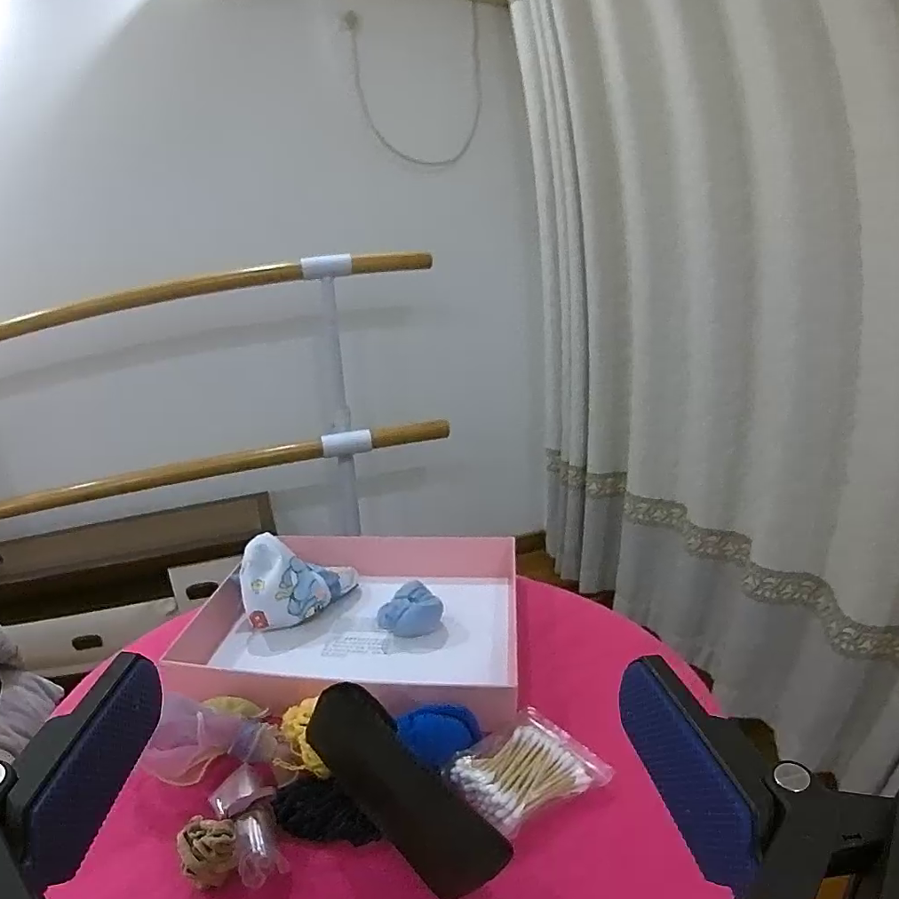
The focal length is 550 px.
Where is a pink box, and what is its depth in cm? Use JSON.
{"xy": [465, 662], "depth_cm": 45.9}
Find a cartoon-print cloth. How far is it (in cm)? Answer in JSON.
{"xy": [282, 590], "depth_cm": 51.0}
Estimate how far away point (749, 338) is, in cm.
96.5
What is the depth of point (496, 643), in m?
0.479
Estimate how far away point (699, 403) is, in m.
1.111
